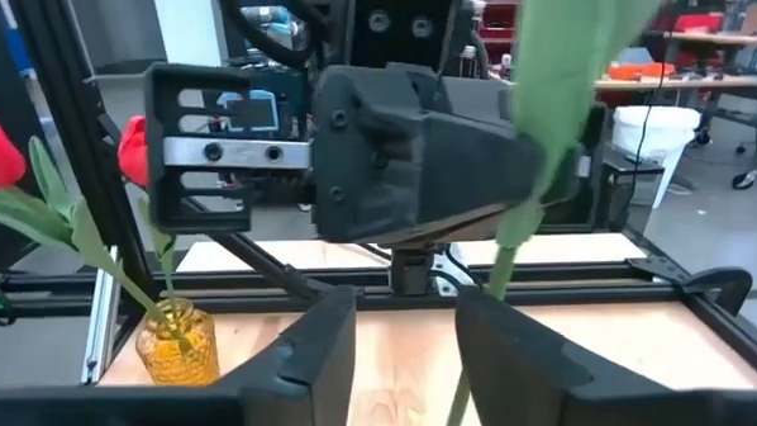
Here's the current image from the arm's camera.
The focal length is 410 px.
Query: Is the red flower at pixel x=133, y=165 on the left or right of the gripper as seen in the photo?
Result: Left
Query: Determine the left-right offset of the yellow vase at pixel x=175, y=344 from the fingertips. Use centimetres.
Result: Left by 19.9 centimetres
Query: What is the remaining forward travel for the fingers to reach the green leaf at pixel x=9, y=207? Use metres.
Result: 0.131 metres
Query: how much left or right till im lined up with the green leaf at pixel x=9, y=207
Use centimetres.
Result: Left by 22.3 centimetres
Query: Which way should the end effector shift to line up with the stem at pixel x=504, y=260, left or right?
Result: Right
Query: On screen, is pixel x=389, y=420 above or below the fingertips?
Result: Below
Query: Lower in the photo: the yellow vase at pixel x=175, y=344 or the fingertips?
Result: The yellow vase at pixel x=175, y=344
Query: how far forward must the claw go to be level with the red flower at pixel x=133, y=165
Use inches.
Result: 5.1 inches
